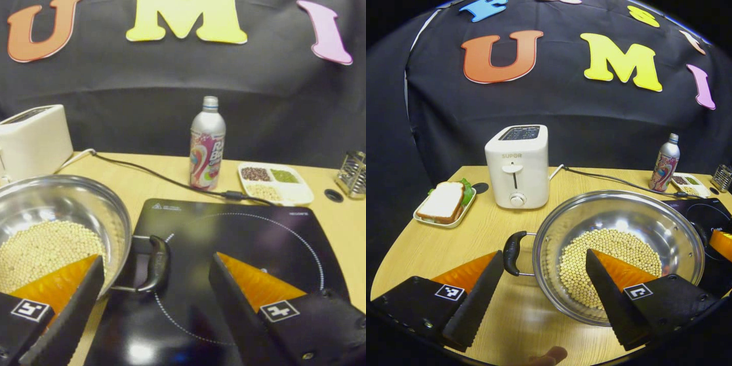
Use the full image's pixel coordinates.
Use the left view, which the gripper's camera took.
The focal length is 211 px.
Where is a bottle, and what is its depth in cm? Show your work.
Location: (207, 144)
Edges: (190, 141), (224, 144)
Size in the image = sqrt((224 - 190)**2 + (144 - 141)**2) = 34 px
Actual size ~ 6.4 cm
Depth = focal length * actual size / size in the image = 211 * 6.4 / 34 = 39.7 cm
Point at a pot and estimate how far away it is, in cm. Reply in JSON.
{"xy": [35, 234], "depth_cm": 29.3}
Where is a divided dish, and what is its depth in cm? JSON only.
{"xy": [274, 182], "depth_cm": 41.0}
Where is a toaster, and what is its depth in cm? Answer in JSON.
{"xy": [26, 142], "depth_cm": 37.6}
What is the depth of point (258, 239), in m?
0.243
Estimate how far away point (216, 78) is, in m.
0.534
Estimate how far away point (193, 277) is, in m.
0.204
